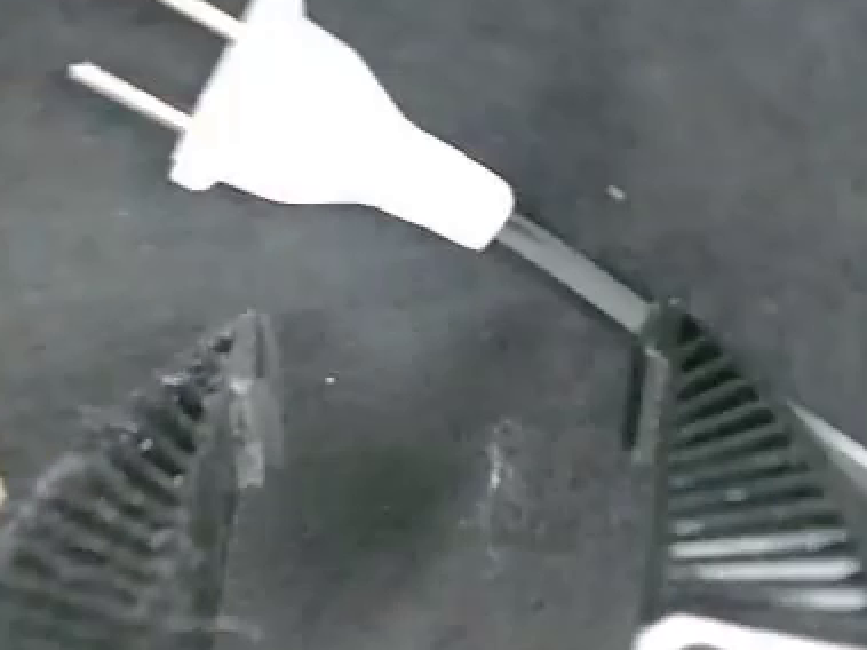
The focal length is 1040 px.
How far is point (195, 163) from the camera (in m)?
0.128
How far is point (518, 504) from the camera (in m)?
0.158
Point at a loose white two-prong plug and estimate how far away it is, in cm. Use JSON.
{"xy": [319, 122], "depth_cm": 12.7}
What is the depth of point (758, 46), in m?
0.131
